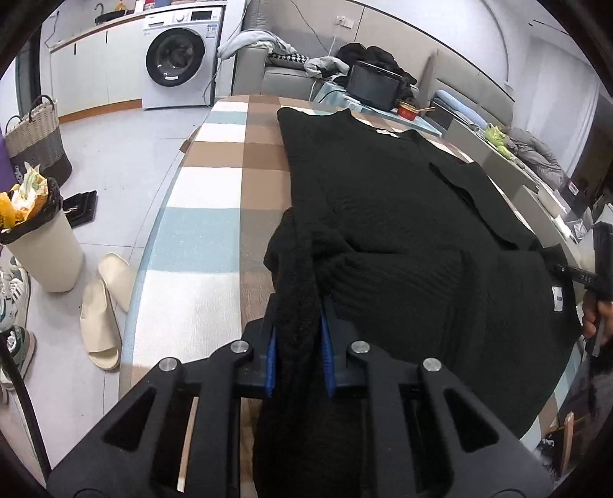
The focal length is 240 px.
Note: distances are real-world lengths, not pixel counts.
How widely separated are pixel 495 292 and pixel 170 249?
315mm

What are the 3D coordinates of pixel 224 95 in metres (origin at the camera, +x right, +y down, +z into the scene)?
(-0.620, -1.288, 1.675)

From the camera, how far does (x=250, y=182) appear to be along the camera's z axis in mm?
236

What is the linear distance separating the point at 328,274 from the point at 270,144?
0.730ft

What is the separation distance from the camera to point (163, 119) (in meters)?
1.531

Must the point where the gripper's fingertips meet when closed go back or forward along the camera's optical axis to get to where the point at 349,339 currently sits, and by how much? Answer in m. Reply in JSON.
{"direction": "back", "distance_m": 0.046}

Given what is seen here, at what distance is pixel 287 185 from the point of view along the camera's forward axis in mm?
244

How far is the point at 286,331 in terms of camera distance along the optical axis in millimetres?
99

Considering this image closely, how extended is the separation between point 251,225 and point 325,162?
119 millimetres

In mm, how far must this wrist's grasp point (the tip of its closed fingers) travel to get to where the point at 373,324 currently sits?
53

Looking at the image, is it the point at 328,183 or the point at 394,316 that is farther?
the point at 328,183

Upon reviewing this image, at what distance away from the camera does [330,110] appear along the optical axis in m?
0.462

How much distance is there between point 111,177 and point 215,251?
131.5 centimetres

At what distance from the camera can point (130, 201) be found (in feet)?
2.941

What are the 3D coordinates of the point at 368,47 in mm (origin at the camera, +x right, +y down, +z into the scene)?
(709, -1950, 1652)

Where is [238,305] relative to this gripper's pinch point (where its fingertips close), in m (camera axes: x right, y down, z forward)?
(-0.038, 0.005, 0.020)

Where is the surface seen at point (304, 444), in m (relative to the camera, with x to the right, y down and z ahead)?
(0.004, 0.100, 0.087)

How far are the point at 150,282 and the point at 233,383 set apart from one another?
4.80 inches

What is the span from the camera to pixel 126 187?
95.4cm

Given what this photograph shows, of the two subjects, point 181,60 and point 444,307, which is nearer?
point 444,307

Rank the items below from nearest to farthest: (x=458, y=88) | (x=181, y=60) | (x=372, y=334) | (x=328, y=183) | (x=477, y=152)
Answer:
1. (x=372, y=334)
2. (x=328, y=183)
3. (x=477, y=152)
4. (x=181, y=60)
5. (x=458, y=88)

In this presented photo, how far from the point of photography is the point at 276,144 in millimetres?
299

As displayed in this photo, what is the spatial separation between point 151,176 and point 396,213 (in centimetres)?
122.8

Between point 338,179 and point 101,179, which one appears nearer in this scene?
point 338,179

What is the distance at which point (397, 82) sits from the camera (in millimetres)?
970

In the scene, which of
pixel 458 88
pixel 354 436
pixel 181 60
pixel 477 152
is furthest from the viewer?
pixel 458 88

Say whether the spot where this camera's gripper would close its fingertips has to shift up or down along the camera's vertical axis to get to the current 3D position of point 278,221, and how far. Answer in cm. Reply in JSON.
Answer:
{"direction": "up", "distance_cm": 5.6}
